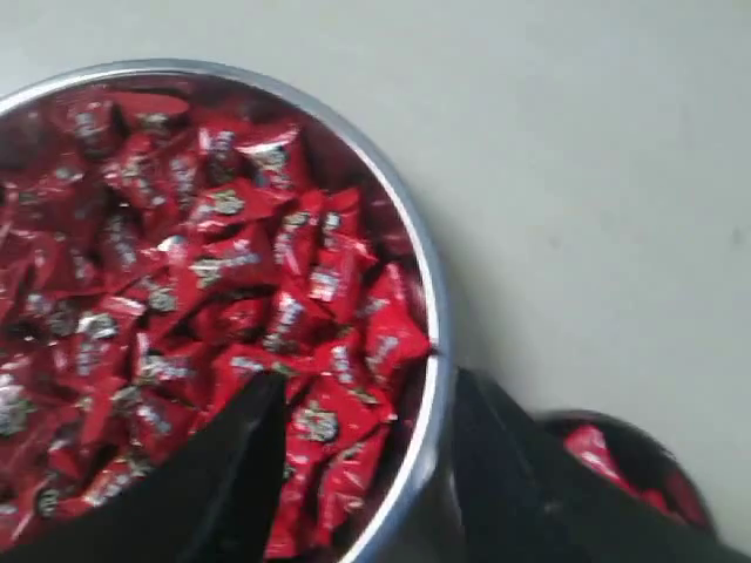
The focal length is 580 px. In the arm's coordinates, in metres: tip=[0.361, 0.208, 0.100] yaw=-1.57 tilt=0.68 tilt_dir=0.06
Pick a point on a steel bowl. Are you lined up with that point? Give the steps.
Steel bowl: at (343, 155)
Where the gripper would land if it went straight down: (377, 429)
Gap right in the image ~ -0.016 m
Gap up in the image ~ 0.111 m
Image right, in the arm's axes = (cos(yaw), sin(yaw)) = (cos(-1.57), sin(-1.57)) = (0.001, -1.000)
Image up, in the arm's axes = (-sin(yaw), cos(yaw)) = (1.000, 0.001)
Move = gap right * image right + gap up * image up = -0.016 * (0.001, -1.000) + 0.111 * (1.000, 0.001) = (0.111, 0.016) m
Target = tip + move = (0.361, 0.208) + (0.111, 0.016) = (0.472, 0.224) m
Length of the move = sqrt(0.111**2 + 0.016**2) = 0.112 m
Lined up (within 0.02 m)? 0.112 >= 0.02, so no
